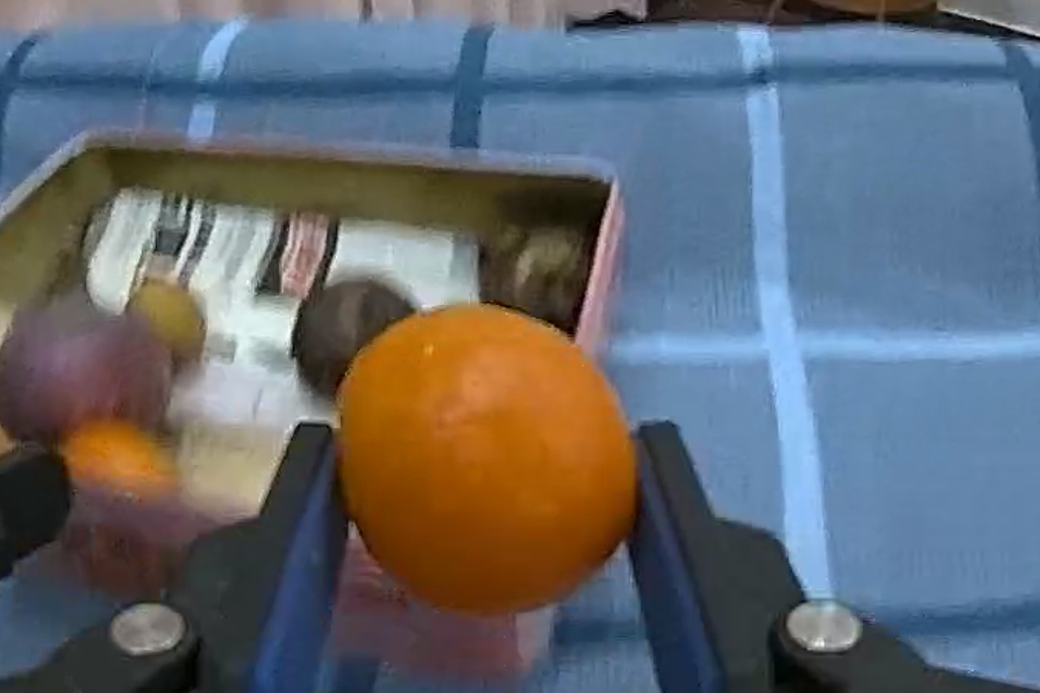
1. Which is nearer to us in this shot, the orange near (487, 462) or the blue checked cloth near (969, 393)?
The orange
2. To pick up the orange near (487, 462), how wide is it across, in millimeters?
~34 millimeters
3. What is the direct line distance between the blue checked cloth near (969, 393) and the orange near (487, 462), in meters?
~0.218 meters
